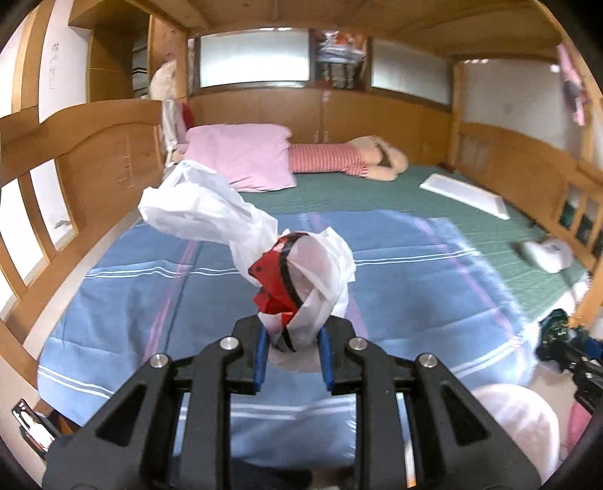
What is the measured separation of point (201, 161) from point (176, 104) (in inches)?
19.50

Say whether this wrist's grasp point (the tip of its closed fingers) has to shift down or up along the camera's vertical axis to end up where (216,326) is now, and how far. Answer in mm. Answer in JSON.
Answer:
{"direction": "down", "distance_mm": 109}

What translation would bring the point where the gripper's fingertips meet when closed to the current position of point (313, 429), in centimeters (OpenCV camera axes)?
(2.7, 19.8, 8.8)

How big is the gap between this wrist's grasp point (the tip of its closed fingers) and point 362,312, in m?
0.304

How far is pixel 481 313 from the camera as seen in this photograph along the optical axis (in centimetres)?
34.7

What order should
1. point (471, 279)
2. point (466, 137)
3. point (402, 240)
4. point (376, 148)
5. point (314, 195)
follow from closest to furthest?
point (471, 279) → point (402, 240) → point (314, 195) → point (376, 148) → point (466, 137)

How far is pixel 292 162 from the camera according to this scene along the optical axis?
1.081m

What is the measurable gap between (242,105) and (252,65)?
30.8 cm

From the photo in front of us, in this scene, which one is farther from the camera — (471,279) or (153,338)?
(471,279)

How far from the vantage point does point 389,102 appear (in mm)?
1268

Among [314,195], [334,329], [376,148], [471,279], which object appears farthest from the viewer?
[376,148]

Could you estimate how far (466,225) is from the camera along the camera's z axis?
687 mm

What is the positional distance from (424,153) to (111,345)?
1.973m

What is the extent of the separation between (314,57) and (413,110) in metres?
0.781

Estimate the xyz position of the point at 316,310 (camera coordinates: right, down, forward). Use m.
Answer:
(0.010, 0.028, 0.092)

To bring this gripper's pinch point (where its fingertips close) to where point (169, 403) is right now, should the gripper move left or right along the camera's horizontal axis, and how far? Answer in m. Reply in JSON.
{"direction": "left", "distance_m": 0.038}

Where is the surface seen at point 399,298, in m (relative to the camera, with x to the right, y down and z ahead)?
(0.211, 0.110, 0.413)

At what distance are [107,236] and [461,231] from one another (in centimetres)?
119.4

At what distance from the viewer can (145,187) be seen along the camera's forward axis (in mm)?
837

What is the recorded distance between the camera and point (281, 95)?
123.6 cm

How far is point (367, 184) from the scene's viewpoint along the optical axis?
1.019 meters

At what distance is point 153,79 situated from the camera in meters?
1.031

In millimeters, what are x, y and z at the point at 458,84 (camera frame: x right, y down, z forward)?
(1272, -1209, 1094)

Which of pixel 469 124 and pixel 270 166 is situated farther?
pixel 469 124

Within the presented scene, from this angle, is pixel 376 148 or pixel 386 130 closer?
pixel 376 148

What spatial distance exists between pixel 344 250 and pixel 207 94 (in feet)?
5.057

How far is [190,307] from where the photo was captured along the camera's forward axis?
1.302 ft
